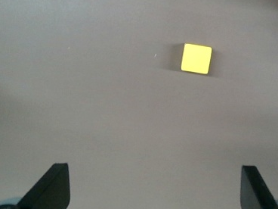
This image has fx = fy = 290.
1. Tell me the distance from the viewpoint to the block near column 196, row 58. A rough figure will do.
I'd say 537 mm.
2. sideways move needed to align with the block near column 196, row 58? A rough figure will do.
Roughly 50 mm to the right for the block near column 196, row 58.
